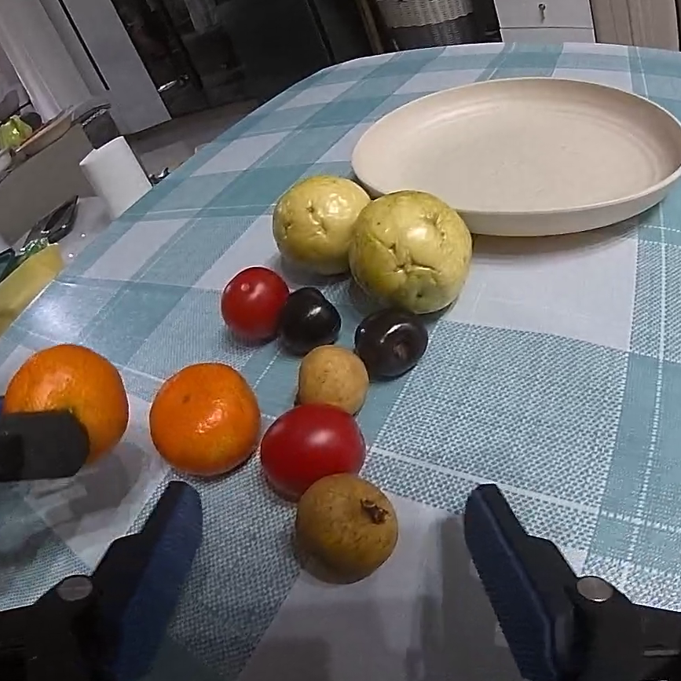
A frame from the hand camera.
As the camera sees it, getting the small tan round fruit at (345, 519) to the cream plate at (520, 155) takes a move of 0.114 metres right, 0.175 metres up and 0.138 metres forward.
Along the image's vertical axis, the small red tomato at (310, 441) is displaced from the cream plate at (520, 155) in this direction: down.
toward the small tan round fruit at (345, 519), the camera-relative depth direction for the paper roll at (114, 172): closer
Moving the small red tomato at (310, 441) over to the paper roll at (114, 172) requires a horizontal shift in the frame to the left.
toward the cream plate at (520, 155), the camera-relative depth direction for the small red tomato at (310, 441): farther
